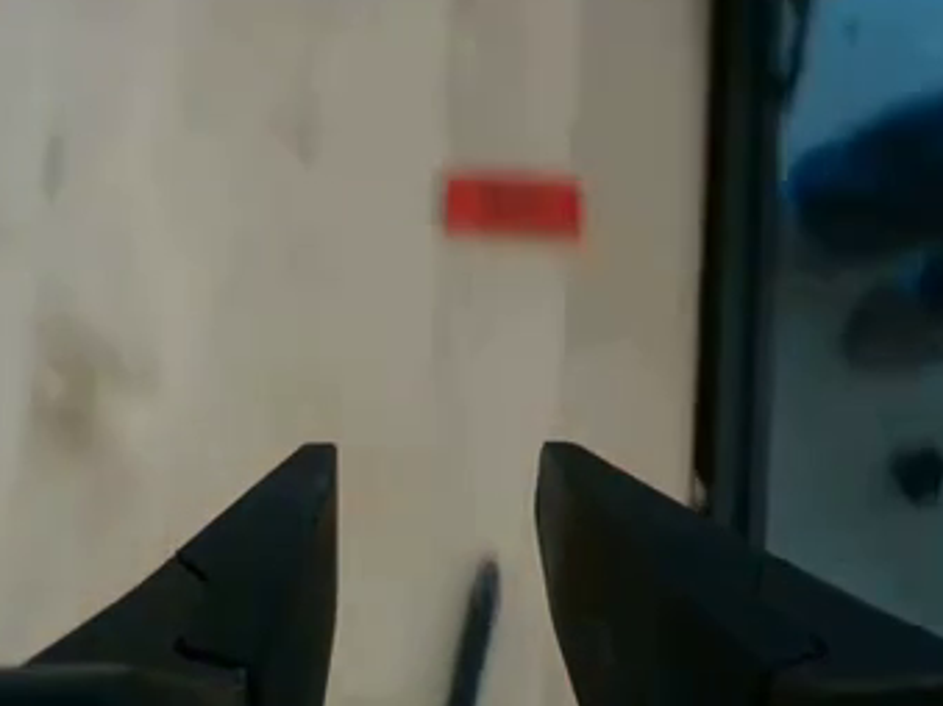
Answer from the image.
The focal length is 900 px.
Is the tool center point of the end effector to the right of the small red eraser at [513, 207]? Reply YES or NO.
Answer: NO
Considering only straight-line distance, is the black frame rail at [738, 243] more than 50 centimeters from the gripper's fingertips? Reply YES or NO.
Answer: NO
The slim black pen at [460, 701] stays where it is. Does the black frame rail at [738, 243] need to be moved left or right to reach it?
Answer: Left
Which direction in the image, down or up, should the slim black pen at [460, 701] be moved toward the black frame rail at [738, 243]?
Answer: Up
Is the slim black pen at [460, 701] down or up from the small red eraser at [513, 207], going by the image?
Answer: Down
